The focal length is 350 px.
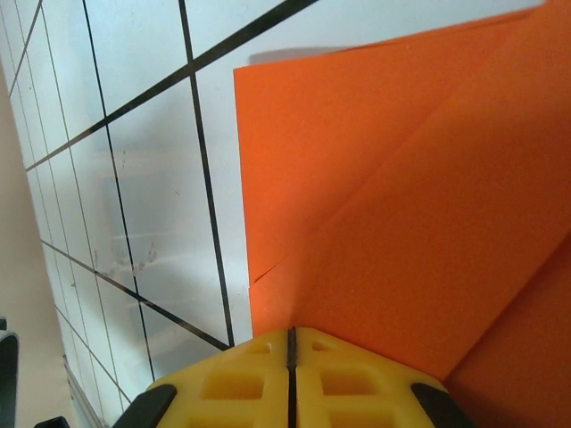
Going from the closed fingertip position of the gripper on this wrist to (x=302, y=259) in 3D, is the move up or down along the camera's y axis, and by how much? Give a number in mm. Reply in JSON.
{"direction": "up", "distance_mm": 24}

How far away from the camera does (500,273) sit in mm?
55

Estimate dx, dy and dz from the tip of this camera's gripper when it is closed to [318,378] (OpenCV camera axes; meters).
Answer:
(0.004, -0.004, -0.028)

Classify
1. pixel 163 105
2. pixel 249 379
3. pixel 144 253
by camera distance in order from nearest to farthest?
pixel 249 379 < pixel 163 105 < pixel 144 253

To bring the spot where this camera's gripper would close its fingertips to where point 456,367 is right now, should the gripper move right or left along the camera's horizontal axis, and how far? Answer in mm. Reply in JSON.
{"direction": "right", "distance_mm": 29}

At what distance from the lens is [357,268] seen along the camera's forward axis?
75mm

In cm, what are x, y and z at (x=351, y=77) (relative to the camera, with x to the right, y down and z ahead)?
(1.3, -2.7, 6.8)

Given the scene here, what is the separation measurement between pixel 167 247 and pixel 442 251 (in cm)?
12.4

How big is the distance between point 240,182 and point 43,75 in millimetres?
284

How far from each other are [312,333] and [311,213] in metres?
0.029

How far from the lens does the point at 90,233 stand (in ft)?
0.870

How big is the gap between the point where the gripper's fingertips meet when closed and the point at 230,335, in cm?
4.2

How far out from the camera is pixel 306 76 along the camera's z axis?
0.076 m

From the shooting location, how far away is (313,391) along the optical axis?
61 mm

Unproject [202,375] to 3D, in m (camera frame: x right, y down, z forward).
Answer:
(-0.016, 0.030, 0.067)

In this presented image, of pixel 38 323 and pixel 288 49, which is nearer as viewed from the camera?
pixel 288 49

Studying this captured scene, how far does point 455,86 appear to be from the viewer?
5.5cm

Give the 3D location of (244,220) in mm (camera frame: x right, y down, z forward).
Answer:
(-12, 1, 106)

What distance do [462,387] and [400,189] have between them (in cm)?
3.8

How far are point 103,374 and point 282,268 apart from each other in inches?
12.71

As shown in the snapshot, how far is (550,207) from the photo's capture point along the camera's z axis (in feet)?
0.160

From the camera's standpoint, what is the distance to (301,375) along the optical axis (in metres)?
0.066

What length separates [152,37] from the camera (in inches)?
5.15

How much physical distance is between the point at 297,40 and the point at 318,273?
0.175 ft

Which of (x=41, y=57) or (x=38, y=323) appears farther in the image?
(x=38, y=323)

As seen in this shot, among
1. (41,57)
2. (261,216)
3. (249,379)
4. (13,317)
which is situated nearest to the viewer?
(249,379)

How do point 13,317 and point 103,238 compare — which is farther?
point 13,317
